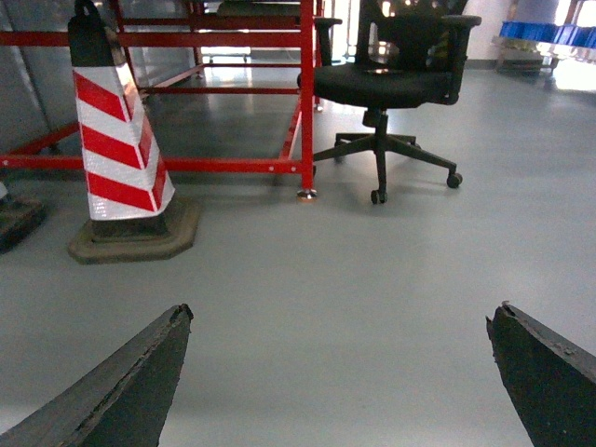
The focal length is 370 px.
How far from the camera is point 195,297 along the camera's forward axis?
0.956m

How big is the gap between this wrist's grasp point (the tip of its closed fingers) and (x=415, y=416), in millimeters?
697

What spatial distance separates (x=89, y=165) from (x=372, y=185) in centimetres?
100.7

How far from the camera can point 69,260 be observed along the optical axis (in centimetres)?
109.9

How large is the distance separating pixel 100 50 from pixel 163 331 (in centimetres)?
107.5

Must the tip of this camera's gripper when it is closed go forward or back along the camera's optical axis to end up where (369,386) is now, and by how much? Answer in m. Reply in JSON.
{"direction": "forward", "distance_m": 0.639}

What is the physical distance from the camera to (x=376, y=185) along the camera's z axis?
1531 millimetres

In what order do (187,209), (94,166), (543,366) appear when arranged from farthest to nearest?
(187,209) → (94,166) → (543,366)

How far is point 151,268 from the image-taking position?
1059 mm

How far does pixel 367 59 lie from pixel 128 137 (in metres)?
1.064

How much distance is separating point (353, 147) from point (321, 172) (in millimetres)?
183

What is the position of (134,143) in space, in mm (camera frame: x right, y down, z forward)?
(-466, -241, 1023)

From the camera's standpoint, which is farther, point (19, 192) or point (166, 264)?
point (19, 192)

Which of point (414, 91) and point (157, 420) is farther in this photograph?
point (414, 91)

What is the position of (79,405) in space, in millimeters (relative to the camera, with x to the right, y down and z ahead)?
(-39, 30, 65)

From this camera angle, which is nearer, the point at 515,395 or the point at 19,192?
the point at 515,395

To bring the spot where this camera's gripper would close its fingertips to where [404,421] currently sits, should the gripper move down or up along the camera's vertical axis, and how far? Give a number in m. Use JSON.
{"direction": "down", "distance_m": 0.327}

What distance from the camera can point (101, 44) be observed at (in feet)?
3.021

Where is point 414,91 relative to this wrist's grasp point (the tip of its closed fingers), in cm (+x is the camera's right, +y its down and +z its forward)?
(33.3, -45.4, 104.4)

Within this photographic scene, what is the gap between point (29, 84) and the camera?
5.652 feet

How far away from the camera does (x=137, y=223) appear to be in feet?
3.653

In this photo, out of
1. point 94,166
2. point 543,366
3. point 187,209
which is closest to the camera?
point 543,366

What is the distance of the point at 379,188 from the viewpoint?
4.469ft

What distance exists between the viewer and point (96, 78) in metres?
0.947

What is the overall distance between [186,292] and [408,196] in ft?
2.981

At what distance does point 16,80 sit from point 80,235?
103.4cm

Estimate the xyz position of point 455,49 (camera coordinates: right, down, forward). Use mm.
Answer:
(498, -595, 1212)
